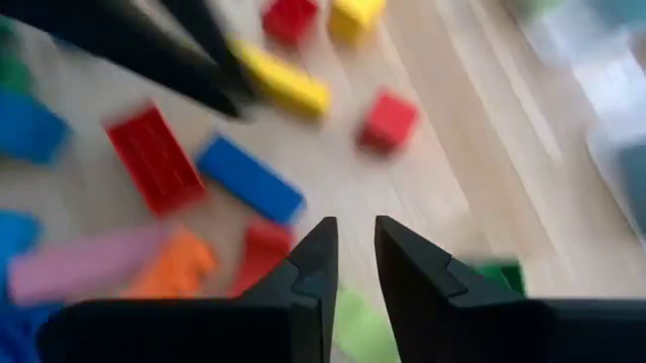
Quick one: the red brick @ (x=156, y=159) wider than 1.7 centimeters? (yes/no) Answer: Yes
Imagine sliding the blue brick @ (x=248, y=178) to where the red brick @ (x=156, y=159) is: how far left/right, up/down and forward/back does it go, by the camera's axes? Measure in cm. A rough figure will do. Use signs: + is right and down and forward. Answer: -5, -1, -1
